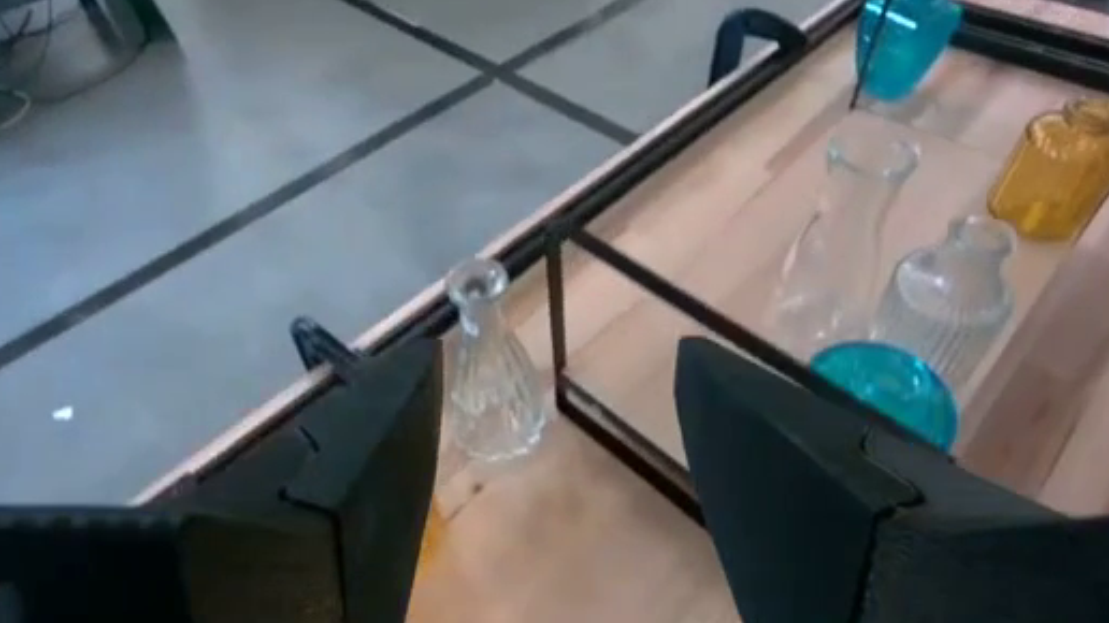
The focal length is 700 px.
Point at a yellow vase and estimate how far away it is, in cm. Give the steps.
Location: (1071, 157)
Endpoints: (1024, 137), (1106, 192)
Apparent size = √((1106 - 1024)² + (192 - 137)²) = 99 px
True size ≈ 6.6 cm
Depth = focal length × true size / apparent size = 700 × 6.6 / 99 = 46.7 cm
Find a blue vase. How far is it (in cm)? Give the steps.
Location: (923, 11)
Endpoints: (866, 2), (938, 56)
Apparent size = √((938 - 866)² + (56 - 2)²) = 90 px
True size ≈ 8.9 cm
Depth = focal length × true size / apparent size = 700 × 8.9 / 90 = 69.2 cm
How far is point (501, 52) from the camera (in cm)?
256.5
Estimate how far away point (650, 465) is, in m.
0.431
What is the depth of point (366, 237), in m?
1.890
